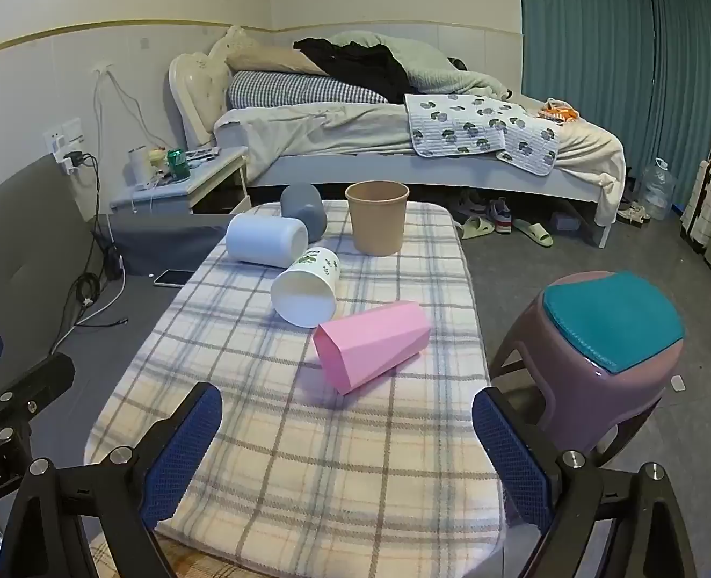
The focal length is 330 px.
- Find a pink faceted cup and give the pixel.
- (374, 345)
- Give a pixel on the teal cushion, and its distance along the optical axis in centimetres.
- (601, 347), 36.0 cm
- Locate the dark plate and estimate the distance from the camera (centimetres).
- can't see any dark plate
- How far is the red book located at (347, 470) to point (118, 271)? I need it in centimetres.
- red book not visible
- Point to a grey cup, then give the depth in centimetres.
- (303, 210), 47.7 cm
